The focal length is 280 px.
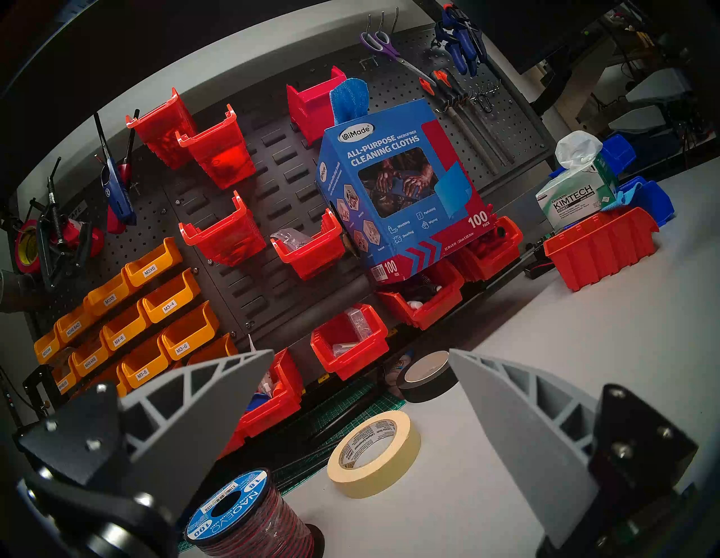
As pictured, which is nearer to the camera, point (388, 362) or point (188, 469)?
point (188, 469)

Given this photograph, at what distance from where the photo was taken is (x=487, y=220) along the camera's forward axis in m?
0.417

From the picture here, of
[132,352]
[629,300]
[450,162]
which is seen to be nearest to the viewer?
[629,300]

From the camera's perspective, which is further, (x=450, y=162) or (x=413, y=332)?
(x=413, y=332)

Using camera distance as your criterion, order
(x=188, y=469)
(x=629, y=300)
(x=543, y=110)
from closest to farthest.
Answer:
(x=188, y=469)
(x=629, y=300)
(x=543, y=110)

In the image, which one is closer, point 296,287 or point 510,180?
point 296,287

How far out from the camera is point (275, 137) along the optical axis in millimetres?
583

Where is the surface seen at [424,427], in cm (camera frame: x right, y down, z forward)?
(7.9, 17.9, 31.9)

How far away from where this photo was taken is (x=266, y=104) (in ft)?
1.930

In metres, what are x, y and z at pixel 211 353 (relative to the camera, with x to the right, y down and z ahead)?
(-0.283, 0.139, 0.499)

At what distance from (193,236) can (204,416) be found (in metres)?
0.393

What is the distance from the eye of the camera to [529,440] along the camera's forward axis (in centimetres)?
6.5

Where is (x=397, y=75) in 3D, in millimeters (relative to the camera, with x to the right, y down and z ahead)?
(98, -522, 644)

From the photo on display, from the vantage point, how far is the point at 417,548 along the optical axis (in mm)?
169

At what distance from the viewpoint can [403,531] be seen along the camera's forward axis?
0.631ft

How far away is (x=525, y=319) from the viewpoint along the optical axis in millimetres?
414

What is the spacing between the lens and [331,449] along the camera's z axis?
38.6 centimetres

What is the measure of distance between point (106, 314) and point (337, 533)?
558 millimetres

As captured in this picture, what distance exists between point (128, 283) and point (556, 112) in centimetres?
131.8

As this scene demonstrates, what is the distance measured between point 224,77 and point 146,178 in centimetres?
39.3

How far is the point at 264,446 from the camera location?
0.514 metres

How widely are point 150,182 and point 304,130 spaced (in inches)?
14.07

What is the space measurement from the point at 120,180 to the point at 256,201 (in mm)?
260
